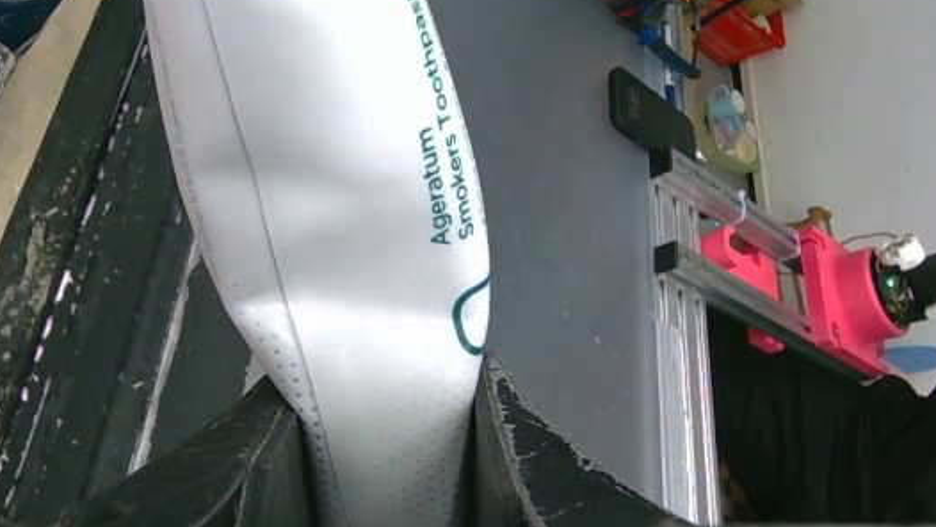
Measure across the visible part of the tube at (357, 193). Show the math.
Real span ≈ 3.8 cm
Edges: (199, 236), (473, 162)
Span in the image = √((473 - 199)² + (236 - 162)²) = 284 px
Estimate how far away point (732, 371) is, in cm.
94.0
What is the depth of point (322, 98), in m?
0.092
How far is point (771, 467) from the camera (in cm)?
94.4
